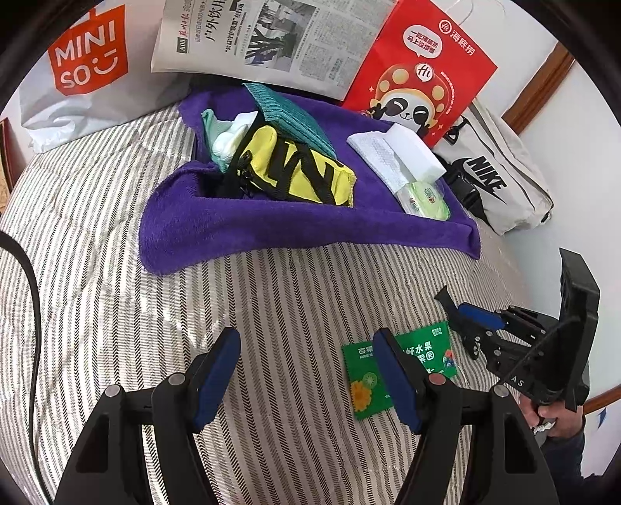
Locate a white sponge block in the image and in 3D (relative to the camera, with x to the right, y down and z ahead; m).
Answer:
[415,147], at (0.134, -0.151, 0.245)

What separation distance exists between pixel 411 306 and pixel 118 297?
9.24 inches

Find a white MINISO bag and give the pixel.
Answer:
(85, 70)

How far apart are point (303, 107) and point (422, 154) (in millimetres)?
165

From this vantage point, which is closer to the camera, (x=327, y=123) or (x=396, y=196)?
(x=396, y=196)

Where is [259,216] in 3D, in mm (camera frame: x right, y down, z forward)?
(-30, -34, 147)

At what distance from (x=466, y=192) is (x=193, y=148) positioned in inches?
17.84

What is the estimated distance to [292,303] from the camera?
0.534 ft

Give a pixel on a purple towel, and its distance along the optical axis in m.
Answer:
(271, 229), 0.159 m

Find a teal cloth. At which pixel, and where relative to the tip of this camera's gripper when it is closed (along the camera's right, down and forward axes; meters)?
[287, 113], offset (-0.016, -0.170, 0.044)

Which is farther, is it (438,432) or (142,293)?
(142,293)

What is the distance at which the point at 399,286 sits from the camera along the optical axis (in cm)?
20.8

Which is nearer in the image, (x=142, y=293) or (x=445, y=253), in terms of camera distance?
(x=142, y=293)

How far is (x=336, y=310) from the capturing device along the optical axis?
17.3 cm

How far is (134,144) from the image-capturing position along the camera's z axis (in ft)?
0.575

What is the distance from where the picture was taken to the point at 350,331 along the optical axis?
0.168 metres

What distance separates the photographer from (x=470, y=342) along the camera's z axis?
0.205 meters

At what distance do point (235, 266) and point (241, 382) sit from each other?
77 mm

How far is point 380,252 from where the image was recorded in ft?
0.714

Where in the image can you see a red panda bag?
(419,73)

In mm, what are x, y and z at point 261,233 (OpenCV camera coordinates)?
(-31, -24, 158)

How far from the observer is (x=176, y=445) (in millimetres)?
42

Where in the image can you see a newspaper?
(271, 39)
